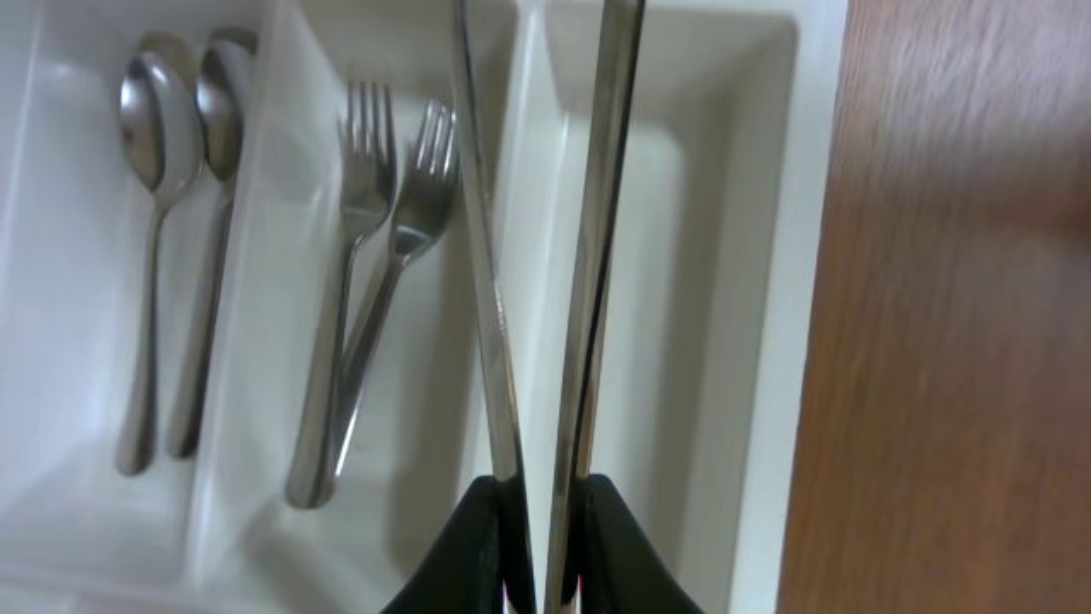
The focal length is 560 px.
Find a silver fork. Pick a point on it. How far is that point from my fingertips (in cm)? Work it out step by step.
Where the fingertips would meet: at (541, 504), depth ~ 9.5 cm
Silver fork: at (369, 173), depth ~ 25.3 cm
Ahead = object depth - fingertip depth = 25.3 - 9.5 = 15.8 cm
Right of the fingertips ~ -8.1 cm
Down from the fingertips ~ -9.6 cm
Distance = sqrt(ahead**2 + right**2 + down**2) = sqrt(15.8**2 + (-8.1)**2 + (-9.6)**2) = 20.2 cm
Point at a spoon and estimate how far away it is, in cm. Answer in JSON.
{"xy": [161, 137], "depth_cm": 24.9}
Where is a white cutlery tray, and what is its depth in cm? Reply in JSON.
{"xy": [183, 538], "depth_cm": 24.0}
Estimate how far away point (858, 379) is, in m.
0.233
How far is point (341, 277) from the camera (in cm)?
25.4
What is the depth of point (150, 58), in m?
0.249
